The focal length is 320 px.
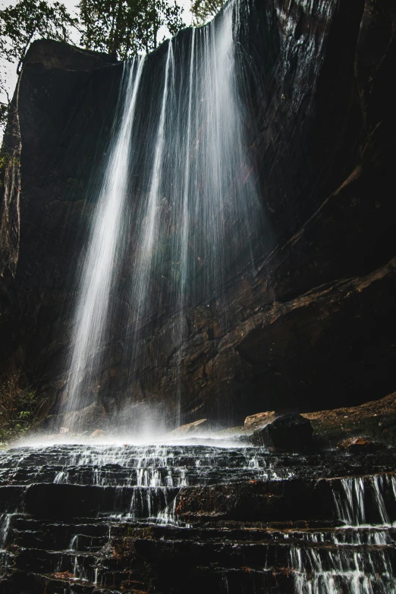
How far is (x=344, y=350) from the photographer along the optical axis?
9.46m

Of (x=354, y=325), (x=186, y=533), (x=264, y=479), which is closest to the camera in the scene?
(x=186, y=533)

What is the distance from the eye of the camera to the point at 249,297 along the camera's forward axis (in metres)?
12.0

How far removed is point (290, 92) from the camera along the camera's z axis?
9633mm

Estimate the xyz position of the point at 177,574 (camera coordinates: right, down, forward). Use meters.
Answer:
(-0.22, 3.06, 3.48)

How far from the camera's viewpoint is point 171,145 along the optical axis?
16.3 m

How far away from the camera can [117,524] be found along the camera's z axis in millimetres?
4285

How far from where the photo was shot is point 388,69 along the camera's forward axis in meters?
6.99

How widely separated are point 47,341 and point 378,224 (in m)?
16.8

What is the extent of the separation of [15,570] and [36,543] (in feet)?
1.07

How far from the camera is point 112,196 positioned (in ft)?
59.1

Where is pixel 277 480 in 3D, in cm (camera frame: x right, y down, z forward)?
(110, 254, 436)

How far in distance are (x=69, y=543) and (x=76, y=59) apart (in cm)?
2115

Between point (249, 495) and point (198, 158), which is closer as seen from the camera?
point (249, 495)

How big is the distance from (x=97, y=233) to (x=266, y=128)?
1121cm

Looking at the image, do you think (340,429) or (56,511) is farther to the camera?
(340,429)

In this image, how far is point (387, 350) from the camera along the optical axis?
8906 millimetres

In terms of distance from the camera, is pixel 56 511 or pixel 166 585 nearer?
pixel 166 585

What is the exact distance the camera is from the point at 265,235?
11727 millimetres

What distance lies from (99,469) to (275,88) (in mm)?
11838

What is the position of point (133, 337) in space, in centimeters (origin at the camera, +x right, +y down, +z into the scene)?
(-321, 205, 1578)

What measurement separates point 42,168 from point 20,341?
9.75 m

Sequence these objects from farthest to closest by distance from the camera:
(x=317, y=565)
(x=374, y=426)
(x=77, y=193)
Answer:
(x=77, y=193), (x=374, y=426), (x=317, y=565)
